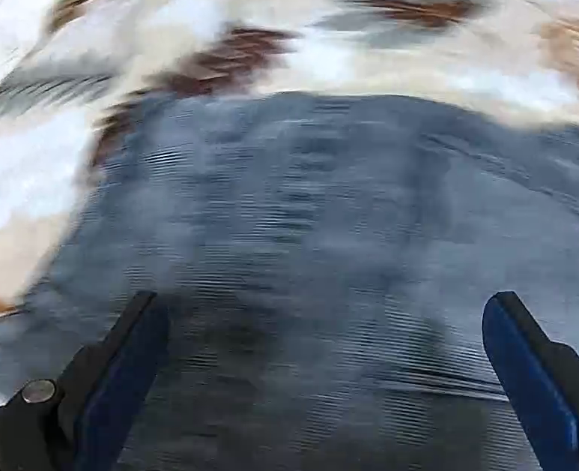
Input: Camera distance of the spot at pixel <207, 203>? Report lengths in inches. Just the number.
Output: 7.0
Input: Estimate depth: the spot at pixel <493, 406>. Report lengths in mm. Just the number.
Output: 132
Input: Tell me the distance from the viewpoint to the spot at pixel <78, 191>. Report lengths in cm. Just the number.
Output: 22.4
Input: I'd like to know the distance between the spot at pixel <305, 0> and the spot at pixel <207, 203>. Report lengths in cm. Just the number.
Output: 24.7
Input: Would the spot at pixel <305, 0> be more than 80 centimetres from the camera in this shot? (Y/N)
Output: N
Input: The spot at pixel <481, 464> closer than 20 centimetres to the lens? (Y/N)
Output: Y
